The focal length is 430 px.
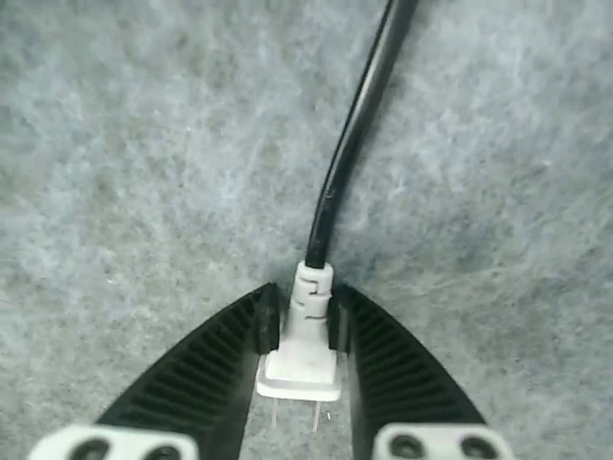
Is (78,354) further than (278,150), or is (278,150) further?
(78,354)

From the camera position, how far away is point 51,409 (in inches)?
6.49

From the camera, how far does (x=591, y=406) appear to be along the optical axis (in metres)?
0.15

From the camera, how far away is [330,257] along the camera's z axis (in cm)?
12.7

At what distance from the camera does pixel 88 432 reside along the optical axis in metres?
0.07

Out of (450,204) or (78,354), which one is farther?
(78,354)

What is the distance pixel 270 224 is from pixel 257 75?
0.04 m

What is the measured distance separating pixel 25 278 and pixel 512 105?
147 millimetres

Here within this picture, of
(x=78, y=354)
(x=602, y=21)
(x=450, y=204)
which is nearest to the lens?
(x=602, y=21)

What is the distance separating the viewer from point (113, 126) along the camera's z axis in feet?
0.36

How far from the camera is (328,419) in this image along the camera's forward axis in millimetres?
156

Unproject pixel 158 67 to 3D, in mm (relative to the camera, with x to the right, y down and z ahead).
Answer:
(-34, -38, 104)

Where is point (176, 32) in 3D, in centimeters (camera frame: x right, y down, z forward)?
(-2.9, -4.4, 10.0)

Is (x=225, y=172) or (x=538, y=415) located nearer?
(x=225, y=172)

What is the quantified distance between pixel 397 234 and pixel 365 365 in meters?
0.04

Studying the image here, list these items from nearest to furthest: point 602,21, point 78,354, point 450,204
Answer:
point 602,21 → point 450,204 → point 78,354

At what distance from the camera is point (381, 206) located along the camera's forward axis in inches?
4.64

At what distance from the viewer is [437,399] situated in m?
0.09

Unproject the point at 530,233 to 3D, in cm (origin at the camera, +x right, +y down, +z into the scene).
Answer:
(6.2, 0.2, 11.9)

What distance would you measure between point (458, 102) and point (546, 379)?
3.95 inches

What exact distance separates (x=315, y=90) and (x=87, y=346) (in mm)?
115

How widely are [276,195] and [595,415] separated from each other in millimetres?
135

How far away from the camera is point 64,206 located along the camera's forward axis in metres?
0.12
